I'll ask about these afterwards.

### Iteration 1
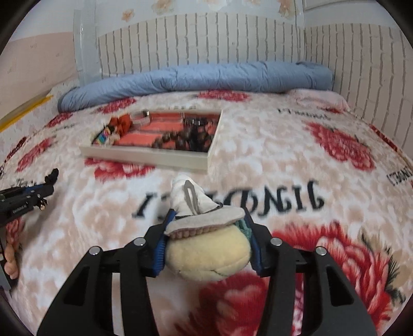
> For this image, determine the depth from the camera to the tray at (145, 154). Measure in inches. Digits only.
10.7
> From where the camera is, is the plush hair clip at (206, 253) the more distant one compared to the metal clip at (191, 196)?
No.
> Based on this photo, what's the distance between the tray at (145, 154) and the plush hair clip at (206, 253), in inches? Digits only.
9.4

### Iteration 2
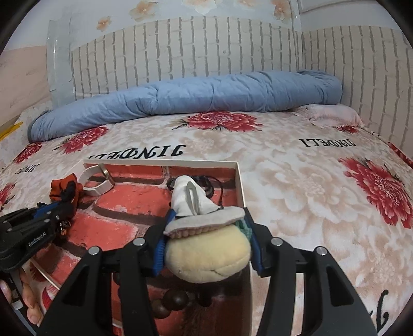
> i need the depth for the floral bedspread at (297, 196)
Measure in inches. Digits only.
8.3
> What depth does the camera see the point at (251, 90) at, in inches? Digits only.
24.5
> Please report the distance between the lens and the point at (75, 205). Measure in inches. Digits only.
7.2
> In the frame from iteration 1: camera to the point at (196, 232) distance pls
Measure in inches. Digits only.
3.3
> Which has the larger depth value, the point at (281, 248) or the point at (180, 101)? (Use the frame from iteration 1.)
point at (180, 101)
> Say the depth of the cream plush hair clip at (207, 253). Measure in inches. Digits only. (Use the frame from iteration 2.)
2.8
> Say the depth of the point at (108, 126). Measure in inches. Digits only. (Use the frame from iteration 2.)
23.4
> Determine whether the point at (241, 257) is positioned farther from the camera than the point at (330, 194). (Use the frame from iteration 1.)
No.
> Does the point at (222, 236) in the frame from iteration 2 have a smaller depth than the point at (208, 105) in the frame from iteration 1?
Yes.
